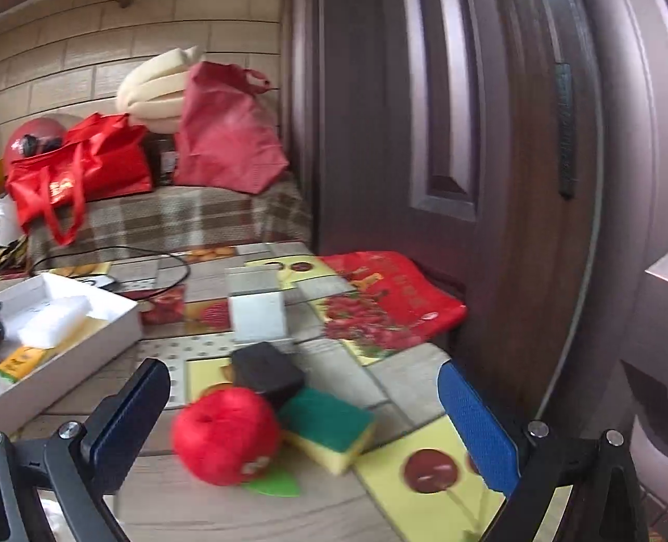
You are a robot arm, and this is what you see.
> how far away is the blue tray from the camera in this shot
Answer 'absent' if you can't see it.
absent
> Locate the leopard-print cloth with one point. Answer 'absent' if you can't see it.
absent
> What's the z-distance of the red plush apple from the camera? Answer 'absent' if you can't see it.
0.15 meters.
